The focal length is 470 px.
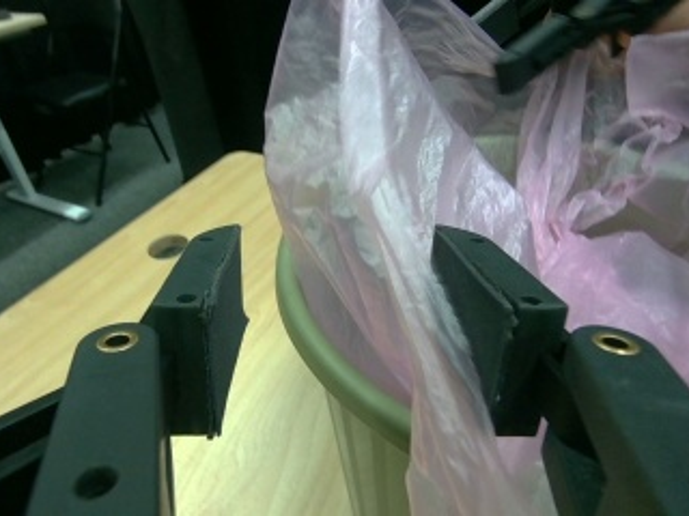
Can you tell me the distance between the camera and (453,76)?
25.3cm

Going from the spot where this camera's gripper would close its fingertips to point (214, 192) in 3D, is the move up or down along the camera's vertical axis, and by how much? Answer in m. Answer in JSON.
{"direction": "up", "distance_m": 0.095}

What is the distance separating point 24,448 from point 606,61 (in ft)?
0.972

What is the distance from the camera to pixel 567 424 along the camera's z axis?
76 millimetres

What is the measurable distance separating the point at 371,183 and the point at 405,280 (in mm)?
29

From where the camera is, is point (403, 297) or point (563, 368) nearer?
point (563, 368)

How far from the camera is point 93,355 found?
0.064 metres

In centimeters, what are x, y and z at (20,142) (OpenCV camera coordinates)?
(-149.9, -53.4, 201.4)

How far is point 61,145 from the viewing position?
86.81 inches

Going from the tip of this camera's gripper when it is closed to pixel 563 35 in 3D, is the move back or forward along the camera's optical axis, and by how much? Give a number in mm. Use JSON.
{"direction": "forward", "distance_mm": 134}

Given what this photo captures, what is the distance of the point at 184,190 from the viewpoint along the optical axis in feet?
2.139

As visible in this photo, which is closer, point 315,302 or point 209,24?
point 315,302

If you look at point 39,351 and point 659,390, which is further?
point 39,351

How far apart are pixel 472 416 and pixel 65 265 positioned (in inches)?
71.10

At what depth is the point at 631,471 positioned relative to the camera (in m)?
0.055

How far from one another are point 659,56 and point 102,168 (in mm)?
2034

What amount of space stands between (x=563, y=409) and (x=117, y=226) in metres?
1.934

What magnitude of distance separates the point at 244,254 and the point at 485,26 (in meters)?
0.350

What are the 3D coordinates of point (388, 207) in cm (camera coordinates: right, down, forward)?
(1.0, -1.2, 11.5)

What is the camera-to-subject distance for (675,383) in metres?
0.066

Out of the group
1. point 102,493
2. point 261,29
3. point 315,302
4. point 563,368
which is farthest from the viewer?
point 261,29

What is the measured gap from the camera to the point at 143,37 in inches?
55.30

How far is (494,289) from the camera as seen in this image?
85 mm

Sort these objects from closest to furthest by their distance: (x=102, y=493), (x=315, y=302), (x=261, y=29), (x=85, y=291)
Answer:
(x=102, y=493)
(x=315, y=302)
(x=85, y=291)
(x=261, y=29)

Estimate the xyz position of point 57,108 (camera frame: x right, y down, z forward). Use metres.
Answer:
(-1.106, -0.577, 1.690)

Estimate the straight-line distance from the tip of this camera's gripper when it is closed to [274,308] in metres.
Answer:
0.358

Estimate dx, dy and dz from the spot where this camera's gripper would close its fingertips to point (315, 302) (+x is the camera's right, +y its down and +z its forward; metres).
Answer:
(-0.010, 0.014, 0.059)
